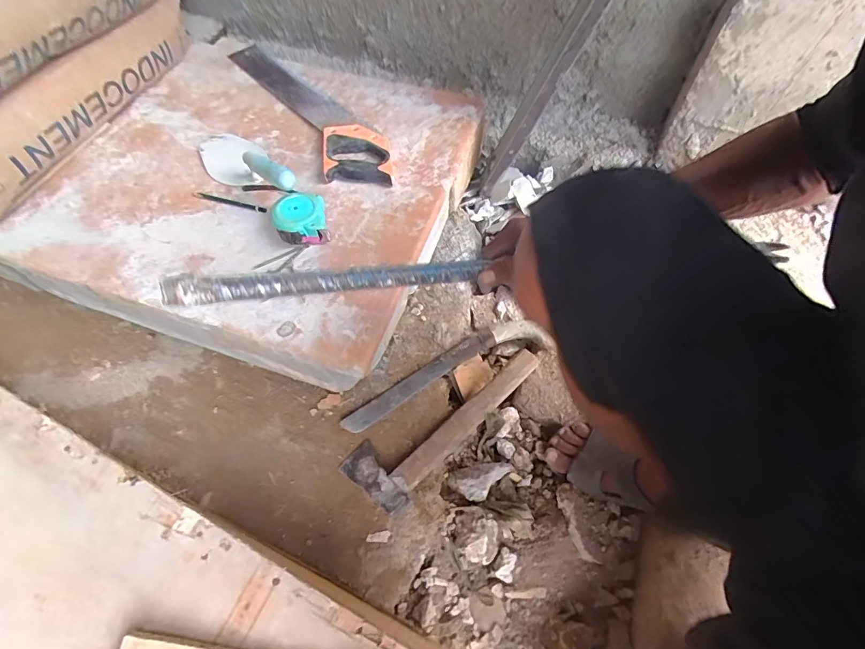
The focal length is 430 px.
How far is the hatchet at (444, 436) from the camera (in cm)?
63.3
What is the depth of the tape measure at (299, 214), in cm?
63.3
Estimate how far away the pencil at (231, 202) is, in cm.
67.8
